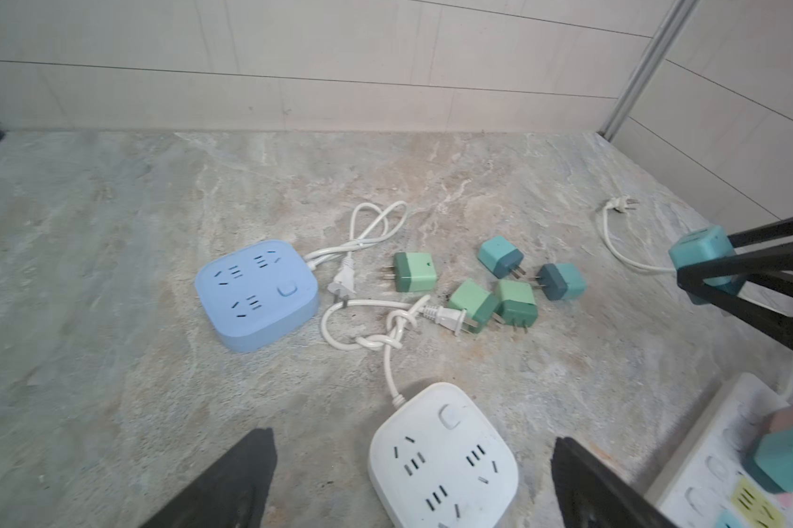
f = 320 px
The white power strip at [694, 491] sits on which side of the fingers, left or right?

right

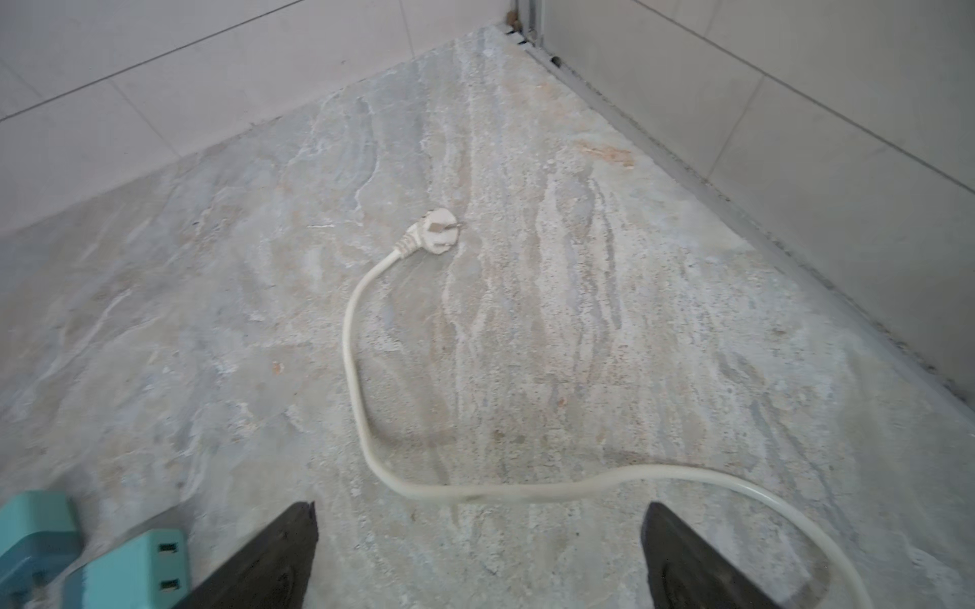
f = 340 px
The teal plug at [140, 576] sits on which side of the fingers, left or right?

left

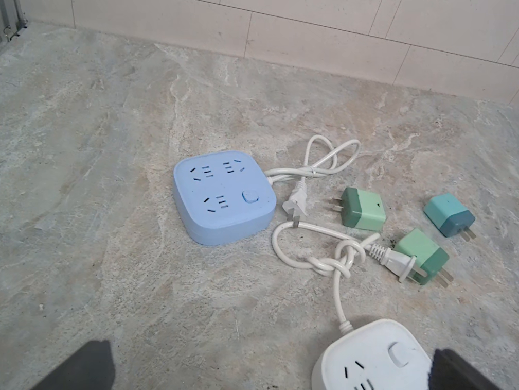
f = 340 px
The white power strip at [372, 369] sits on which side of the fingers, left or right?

right

